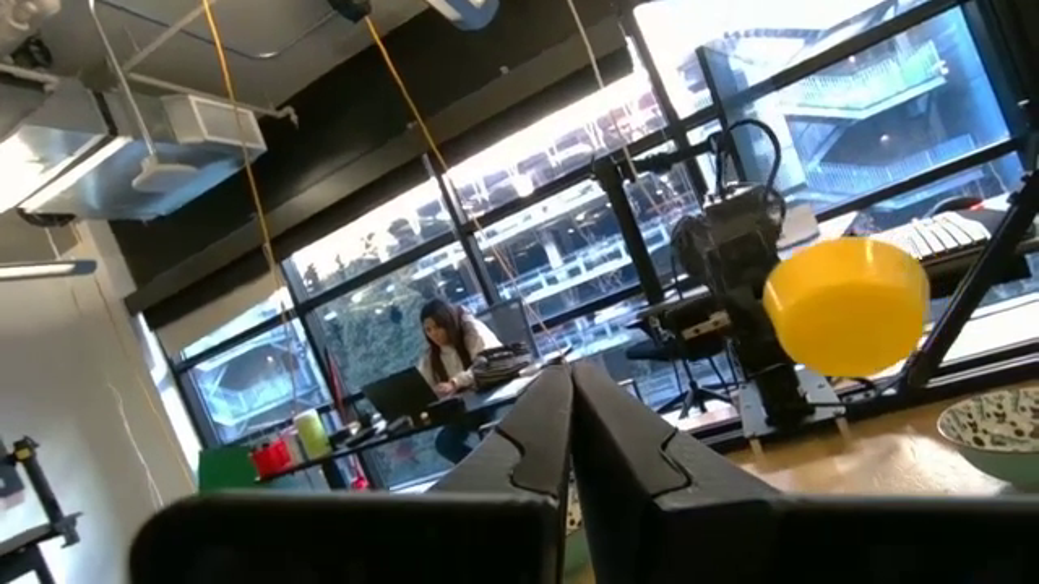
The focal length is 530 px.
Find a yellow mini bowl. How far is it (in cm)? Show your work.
Pixel: (849, 291)
Endpoints: (845, 239), (845, 375)
Apparent span = 375 - 239 = 136 px
True span ~ 12.2 cm
Depth = focal length * true span / apparent span = 530 * 12.2 / 136 = 47.5 cm
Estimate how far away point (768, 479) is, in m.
0.602
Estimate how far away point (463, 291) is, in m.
3.493
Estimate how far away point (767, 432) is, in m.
0.678
